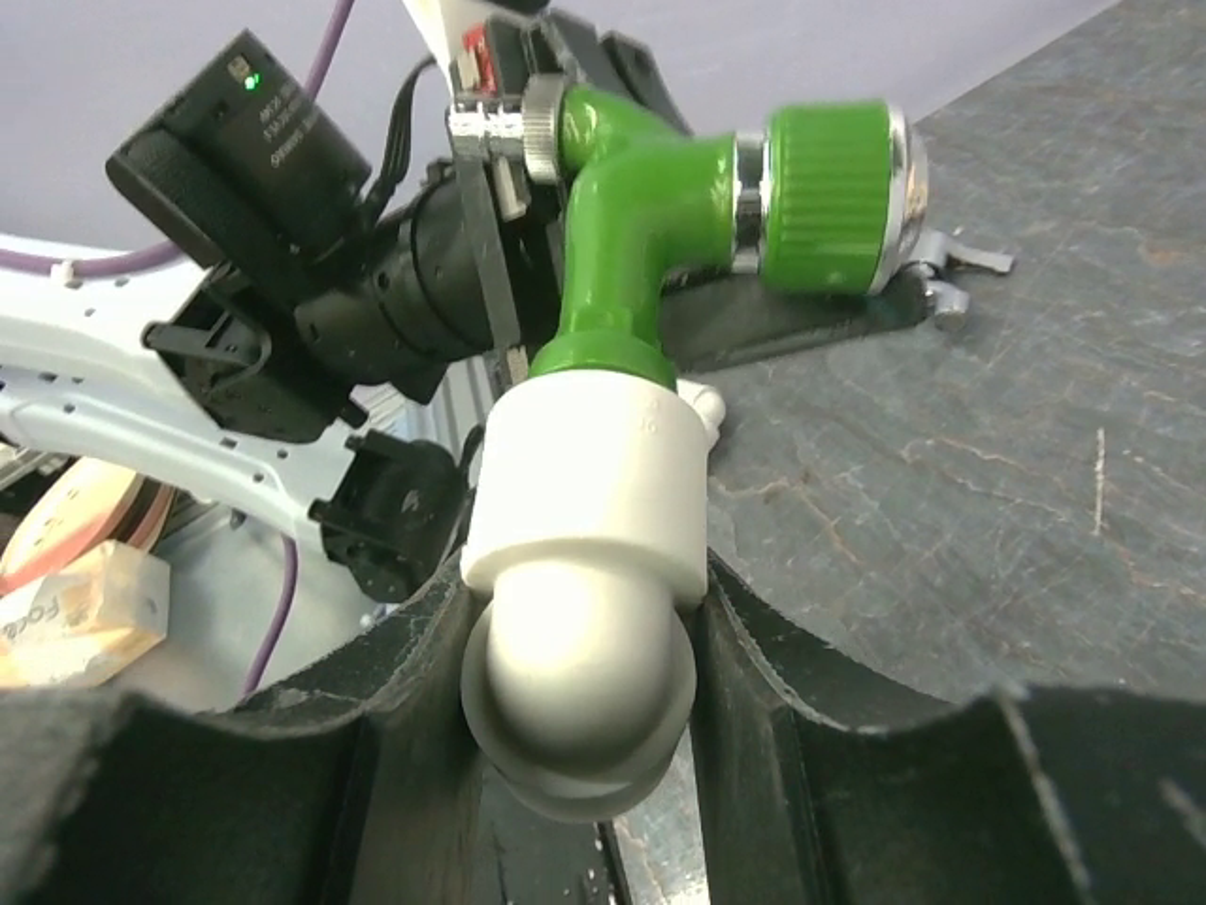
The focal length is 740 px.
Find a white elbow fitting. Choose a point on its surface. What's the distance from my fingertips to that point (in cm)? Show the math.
Where the fingertips would meet: pixel (590, 557), depth ~ 14.9 cm
White elbow fitting: pixel (588, 532), depth ~ 10.0 cm
Ahead = object depth - fingertip depth = 10.0 - 14.9 = -4.9 cm
Right of the fingertips ~ 0.0 cm
Down from the fingertips ~ -1.0 cm
Straight-line distance = sqrt(ahead**2 + right**2 + down**2) = sqrt((-4.9)**2 + 0.0**2 + (-1.0)**2) = 5.0 cm
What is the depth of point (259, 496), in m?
0.410
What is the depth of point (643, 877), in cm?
36.9
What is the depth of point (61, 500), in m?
0.824
